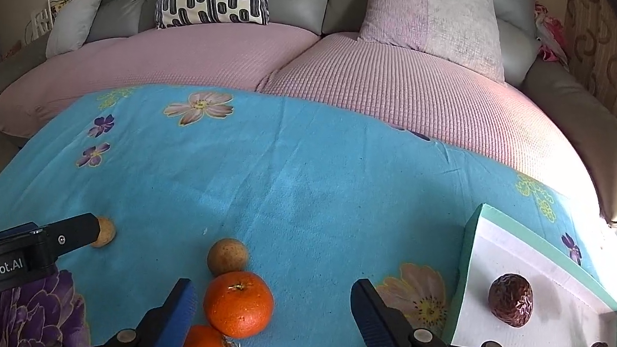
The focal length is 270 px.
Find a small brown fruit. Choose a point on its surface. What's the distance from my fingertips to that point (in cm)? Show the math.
Where the fingertips would meet: pixel (273, 286), depth: about 12.9 cm
Small brown fruit: pixel (227, 256), depth: about 15.9 cm
Ahead = object depth - fingertip depth = 15.9 - 12.9 = 3.0 cm
Right of the fingertips: about -2.8 cm
Down from the fingertips: about -1.1 cm
Distance = sqrt(ahead^2 + right^2 + down^2) = sqrt(3.0^2 + (-2.8)^2 + (-1.1)^2) = 4.2 cm
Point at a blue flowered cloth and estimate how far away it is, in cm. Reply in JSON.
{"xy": [316, 197], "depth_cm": 20.8}
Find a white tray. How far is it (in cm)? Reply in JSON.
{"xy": [473, 244], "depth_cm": 14.0}
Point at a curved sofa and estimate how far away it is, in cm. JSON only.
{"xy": [230, 57], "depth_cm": 44.0}
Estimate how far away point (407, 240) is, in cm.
18.1
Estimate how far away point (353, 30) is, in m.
0.65
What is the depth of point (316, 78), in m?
0.37
